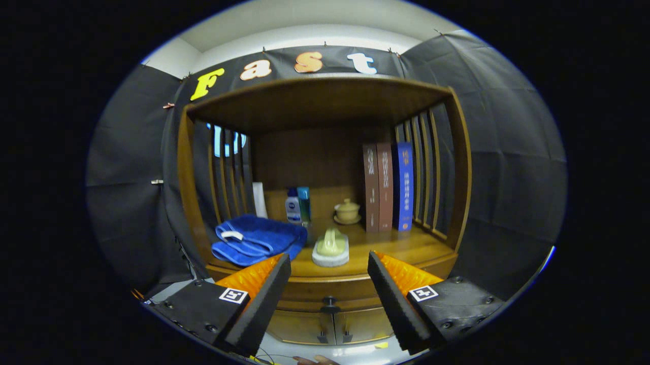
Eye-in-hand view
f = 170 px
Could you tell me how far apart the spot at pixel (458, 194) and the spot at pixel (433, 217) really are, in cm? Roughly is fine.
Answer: My estimate is 12 centimeters.
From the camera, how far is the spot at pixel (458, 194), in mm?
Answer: About 248 millimeters.
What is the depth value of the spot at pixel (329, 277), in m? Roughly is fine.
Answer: Estimated at 0.25 meters.
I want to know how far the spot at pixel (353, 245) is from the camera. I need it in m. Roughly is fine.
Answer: Maybe 0.37 meters.
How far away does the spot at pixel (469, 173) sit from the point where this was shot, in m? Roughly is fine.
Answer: 0.22 meters or so.
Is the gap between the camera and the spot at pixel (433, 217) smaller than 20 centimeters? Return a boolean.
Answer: false
